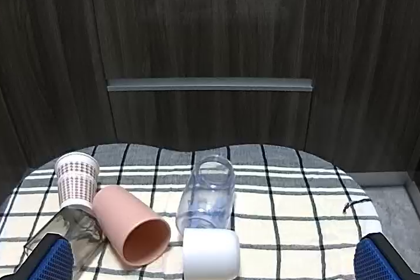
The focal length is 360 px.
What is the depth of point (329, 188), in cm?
55.4
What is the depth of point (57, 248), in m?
0.096
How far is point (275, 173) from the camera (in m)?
0.594
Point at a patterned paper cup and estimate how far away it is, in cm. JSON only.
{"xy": [77, 179], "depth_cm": 50.4}
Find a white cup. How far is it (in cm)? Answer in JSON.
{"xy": [210, 255], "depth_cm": 39.5}
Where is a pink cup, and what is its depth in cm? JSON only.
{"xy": [130, 225], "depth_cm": 41.8}
